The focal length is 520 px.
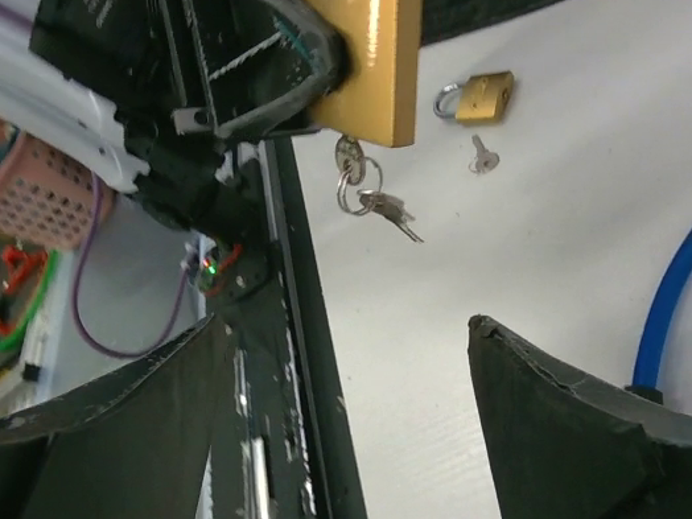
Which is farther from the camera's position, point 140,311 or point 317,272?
point 140,311

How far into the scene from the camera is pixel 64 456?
0.066m

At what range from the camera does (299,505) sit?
0.405 metres

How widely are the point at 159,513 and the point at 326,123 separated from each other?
0.414 ft

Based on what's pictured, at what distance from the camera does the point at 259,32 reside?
196 mm

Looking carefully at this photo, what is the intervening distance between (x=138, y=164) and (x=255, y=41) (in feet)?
1.021

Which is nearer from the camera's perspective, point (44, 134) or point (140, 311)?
point (44, 134)

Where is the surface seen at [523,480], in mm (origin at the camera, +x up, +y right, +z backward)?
(-45, 36, -103)

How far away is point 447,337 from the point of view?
0.387 metres

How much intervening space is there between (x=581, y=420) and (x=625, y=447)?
0.040ft

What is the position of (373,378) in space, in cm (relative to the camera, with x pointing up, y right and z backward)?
(-9.6, 2.2, -41.4)

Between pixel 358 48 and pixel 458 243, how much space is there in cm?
28.5

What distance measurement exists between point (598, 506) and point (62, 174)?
0.907 meters

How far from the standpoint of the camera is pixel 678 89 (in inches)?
13.94

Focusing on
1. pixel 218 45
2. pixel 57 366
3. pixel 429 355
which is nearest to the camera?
pixel 218 45

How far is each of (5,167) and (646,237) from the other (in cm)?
82.2

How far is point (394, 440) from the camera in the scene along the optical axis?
0.379m

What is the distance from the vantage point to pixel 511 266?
378 mm

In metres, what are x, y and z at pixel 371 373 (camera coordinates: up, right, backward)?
(-0.092, 0.021, -0.417)

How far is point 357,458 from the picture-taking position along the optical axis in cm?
39.1

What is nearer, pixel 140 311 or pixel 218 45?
pixel 218 45

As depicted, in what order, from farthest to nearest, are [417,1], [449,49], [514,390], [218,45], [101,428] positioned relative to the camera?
[449,49], [218,45], [417,1], [514,390], [101,428]

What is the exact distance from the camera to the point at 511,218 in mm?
395
